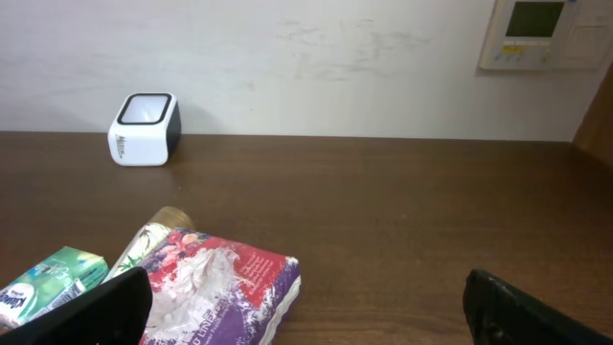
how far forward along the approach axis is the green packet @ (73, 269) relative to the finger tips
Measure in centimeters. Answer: Around 14.0 cm to go.
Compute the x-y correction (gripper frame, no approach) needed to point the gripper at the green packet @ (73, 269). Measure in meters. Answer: Move 0.207 m left and 0.123 m down.
